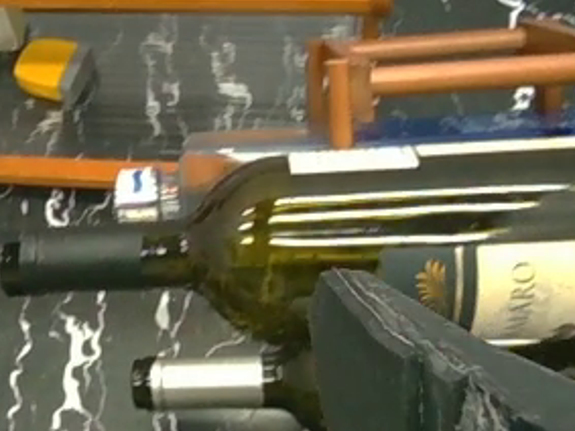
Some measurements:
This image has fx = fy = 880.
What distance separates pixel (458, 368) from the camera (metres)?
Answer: 0.10 m.
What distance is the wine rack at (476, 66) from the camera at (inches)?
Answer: I'd say 15 in.
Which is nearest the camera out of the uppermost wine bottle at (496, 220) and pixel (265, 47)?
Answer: The uppermost wine bottle at (496, 220) is nearer.
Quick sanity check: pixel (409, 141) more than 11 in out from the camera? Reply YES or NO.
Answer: YES
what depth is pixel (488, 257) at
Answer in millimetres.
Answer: Around 319 mm.
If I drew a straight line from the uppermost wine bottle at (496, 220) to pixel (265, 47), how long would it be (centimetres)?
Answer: 40 cm
